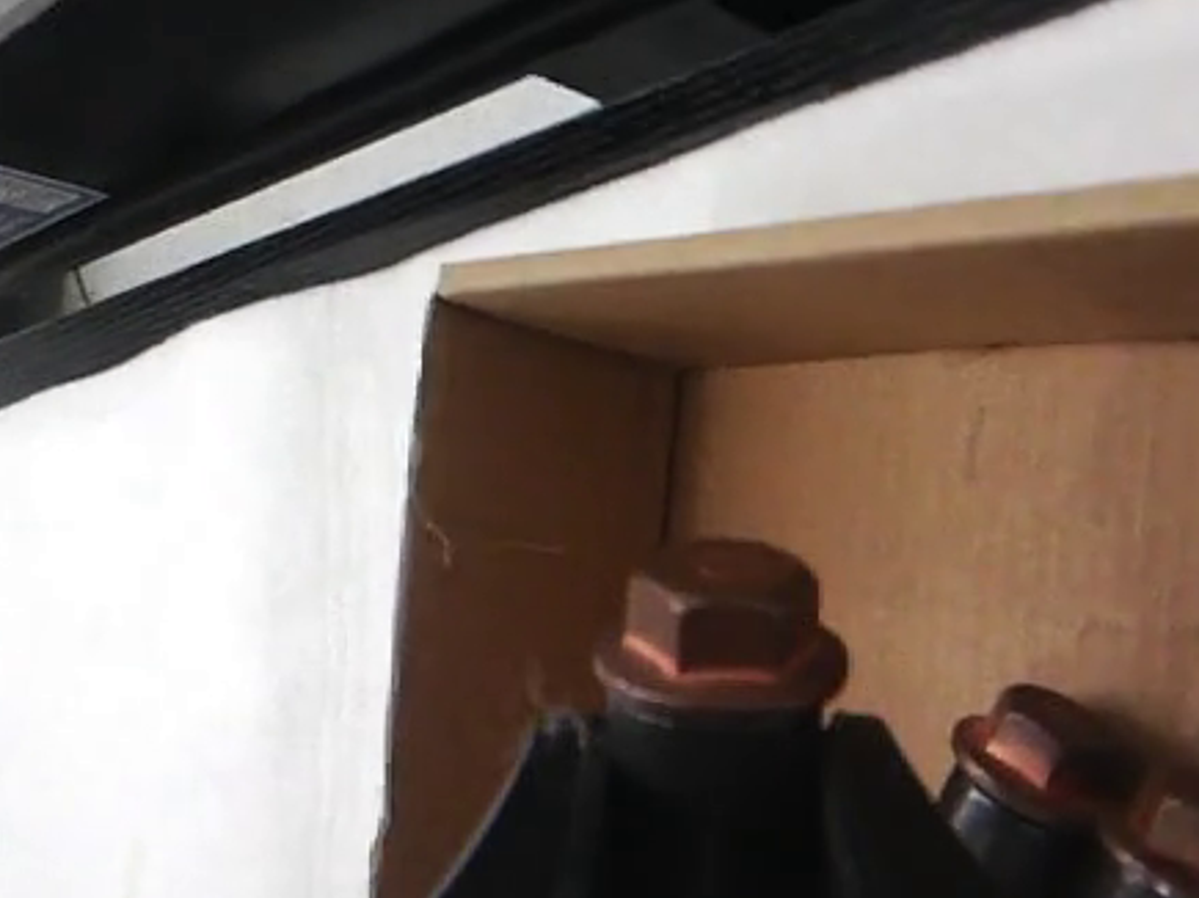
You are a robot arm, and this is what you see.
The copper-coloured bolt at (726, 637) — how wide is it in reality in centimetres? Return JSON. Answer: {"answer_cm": 1.6}
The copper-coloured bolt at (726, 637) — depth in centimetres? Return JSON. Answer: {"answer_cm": 10.1}
